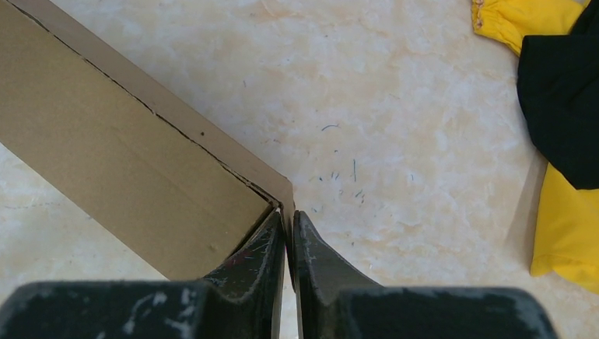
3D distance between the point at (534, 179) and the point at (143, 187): 0.425 m
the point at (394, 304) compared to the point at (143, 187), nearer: The point at (394, 304)
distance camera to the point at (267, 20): 0.383 m
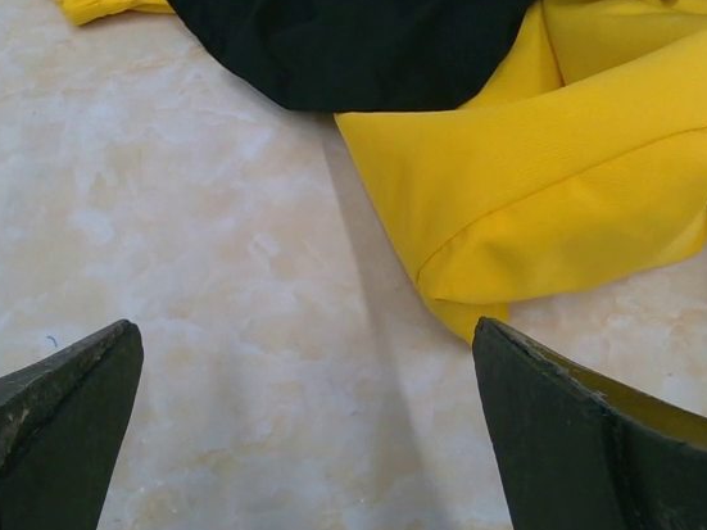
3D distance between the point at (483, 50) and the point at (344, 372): 0.169 m
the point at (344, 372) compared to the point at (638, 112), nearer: The point at (638, 112)
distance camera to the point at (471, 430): 0.209 m
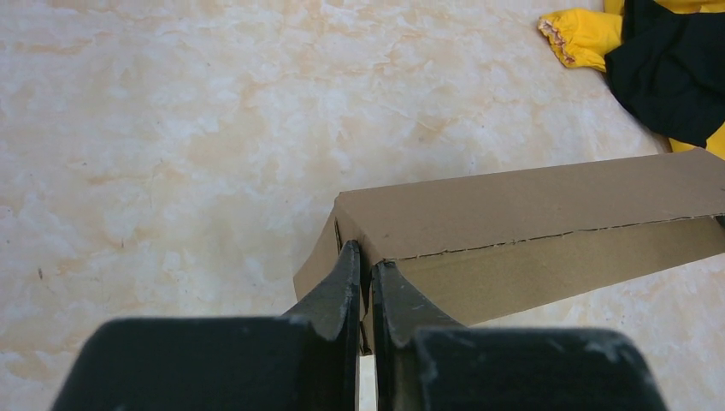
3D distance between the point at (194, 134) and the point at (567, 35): 0.495 m
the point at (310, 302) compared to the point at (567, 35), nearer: The point at (310, 302)
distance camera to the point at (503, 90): 0.468 m
